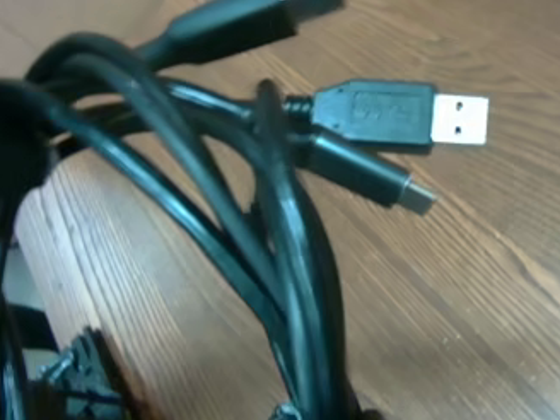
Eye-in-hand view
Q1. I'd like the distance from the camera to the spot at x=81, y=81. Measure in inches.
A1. About 5.2 in.

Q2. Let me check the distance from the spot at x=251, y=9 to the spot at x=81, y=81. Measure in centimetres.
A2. About 4.3 cm.

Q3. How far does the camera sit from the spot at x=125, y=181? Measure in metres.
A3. About 0.745 m.

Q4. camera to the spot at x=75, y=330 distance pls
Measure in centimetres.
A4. About 67.5 cm.

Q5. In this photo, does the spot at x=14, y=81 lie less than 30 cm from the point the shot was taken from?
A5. Yes.

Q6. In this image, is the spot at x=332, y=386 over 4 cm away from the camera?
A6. Yes.

